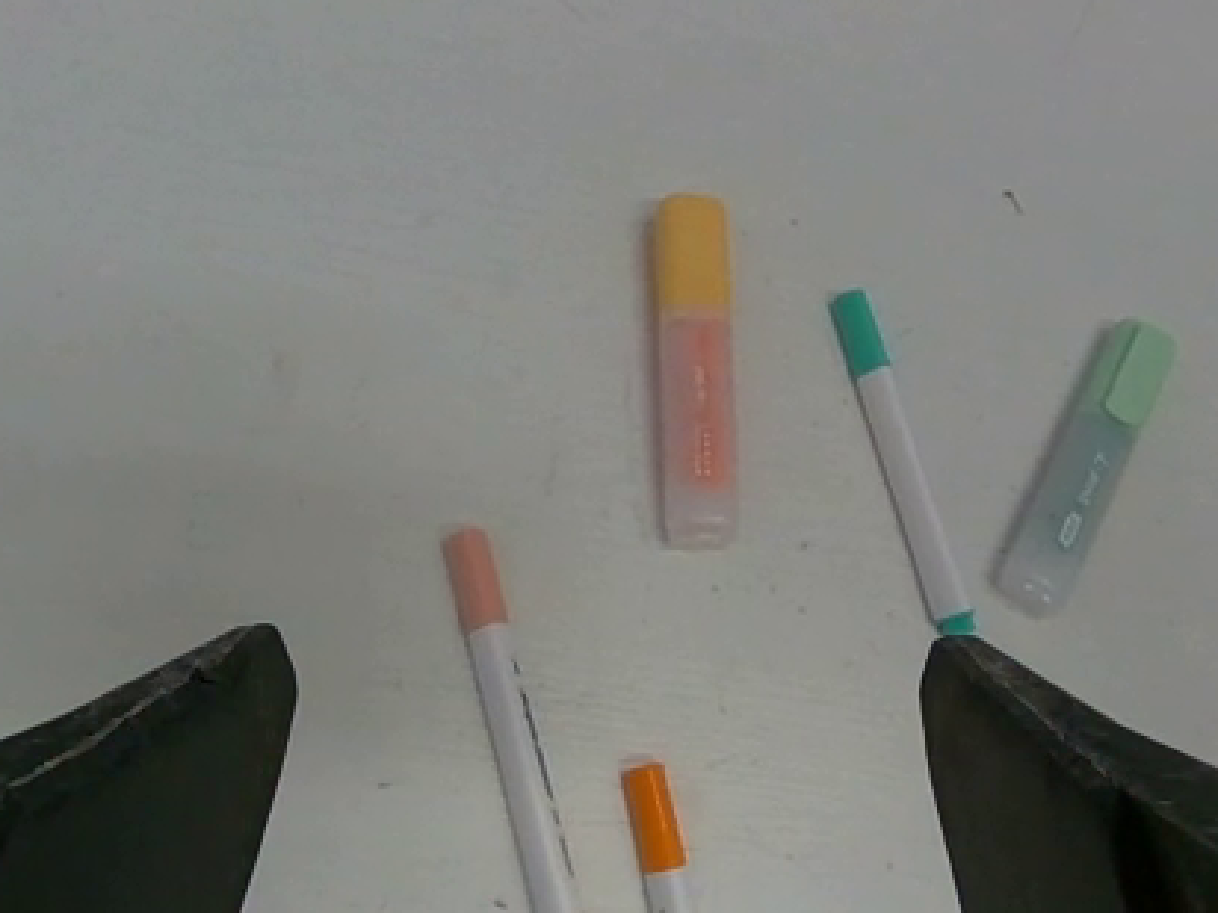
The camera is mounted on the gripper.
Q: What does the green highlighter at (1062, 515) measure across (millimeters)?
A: 24
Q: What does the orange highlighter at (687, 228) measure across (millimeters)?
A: 24
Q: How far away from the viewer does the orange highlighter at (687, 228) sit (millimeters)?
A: 382
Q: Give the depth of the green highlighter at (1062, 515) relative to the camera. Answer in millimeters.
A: 388
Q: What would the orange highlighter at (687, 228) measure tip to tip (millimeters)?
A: 117
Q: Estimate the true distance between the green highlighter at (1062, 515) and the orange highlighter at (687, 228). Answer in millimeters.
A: 157
